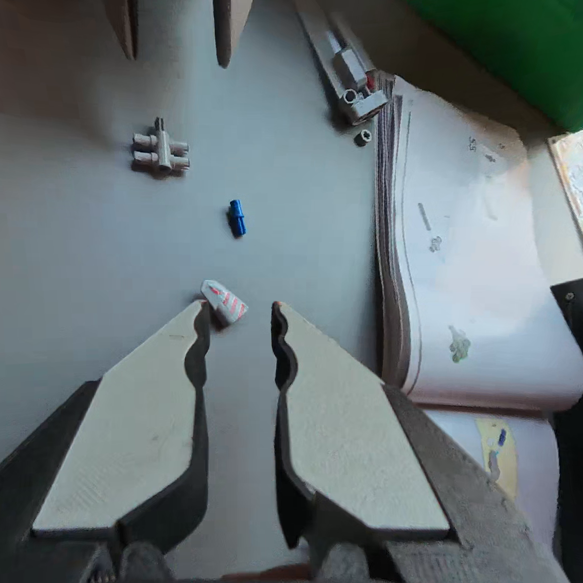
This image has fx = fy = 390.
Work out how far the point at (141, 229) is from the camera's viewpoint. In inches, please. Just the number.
6.6
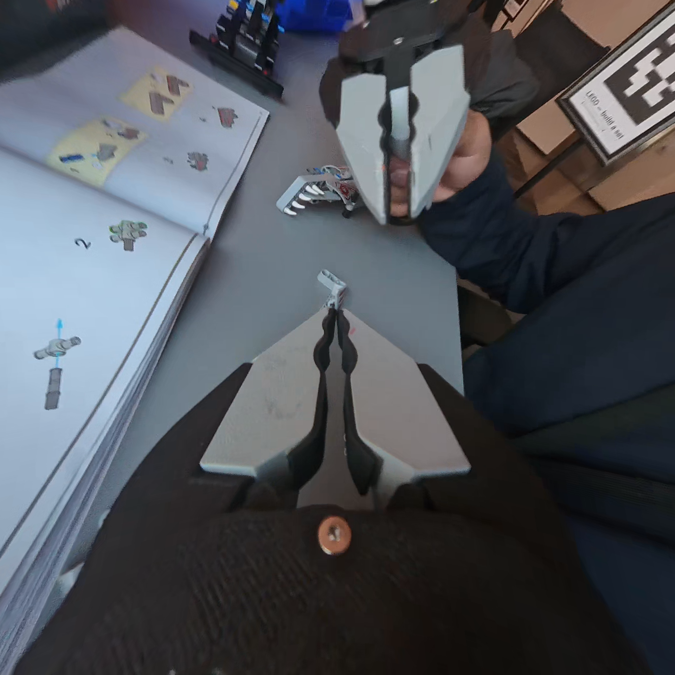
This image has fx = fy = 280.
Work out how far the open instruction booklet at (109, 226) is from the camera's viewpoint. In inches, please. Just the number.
5.4
